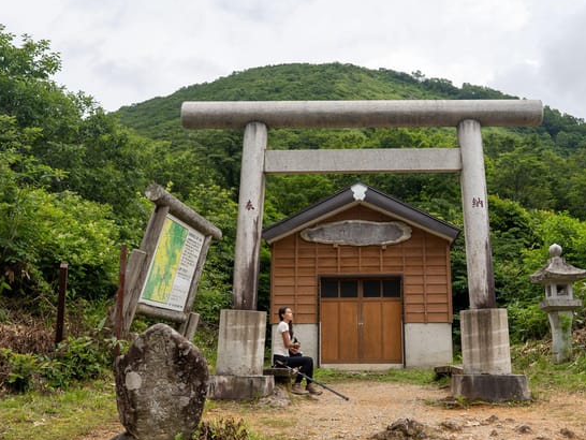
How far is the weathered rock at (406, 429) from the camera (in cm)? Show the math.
Edges: (391, 423), (426, 435)
Actual span ≈ 34.6 cm
Apparent span = sqrt((426 - 391)^2 + (435 - 423)^2) = 37 px
Focal length ≈ 630 px
Depth = focal length * actual span / apparent span = 630 * 34.6 / 37 = 589.1 cm
